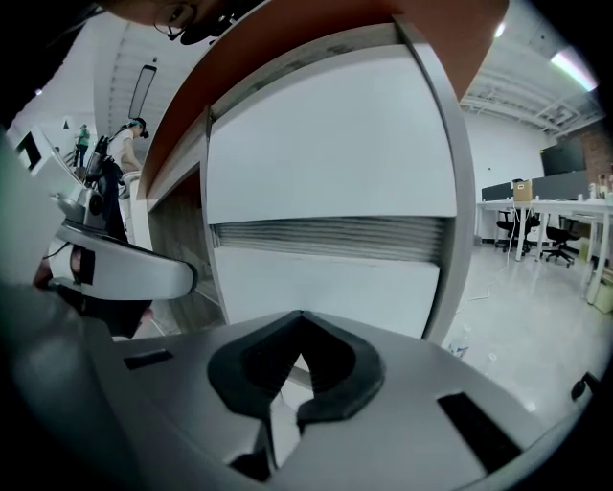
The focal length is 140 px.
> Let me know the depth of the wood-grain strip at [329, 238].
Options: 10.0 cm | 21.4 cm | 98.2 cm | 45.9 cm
10.0 cm
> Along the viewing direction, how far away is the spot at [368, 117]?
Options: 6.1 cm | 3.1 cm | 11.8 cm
6.1 cm
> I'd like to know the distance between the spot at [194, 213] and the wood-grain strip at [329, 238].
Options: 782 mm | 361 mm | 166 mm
782 mm
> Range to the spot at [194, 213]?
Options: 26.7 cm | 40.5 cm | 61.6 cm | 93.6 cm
61.6 cm
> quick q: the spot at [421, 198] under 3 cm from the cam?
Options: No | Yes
No
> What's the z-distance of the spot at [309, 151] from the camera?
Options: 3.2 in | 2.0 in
3.2 in
